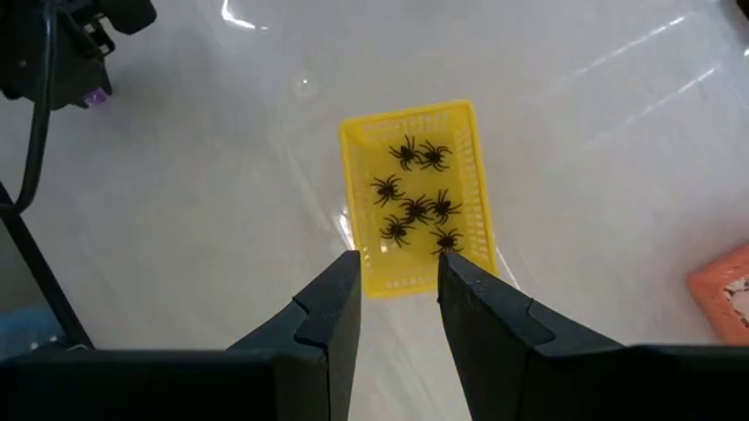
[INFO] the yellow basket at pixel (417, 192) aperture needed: 0.115 m
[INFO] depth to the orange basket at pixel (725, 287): 0.328 m
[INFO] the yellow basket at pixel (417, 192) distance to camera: 0.367 m
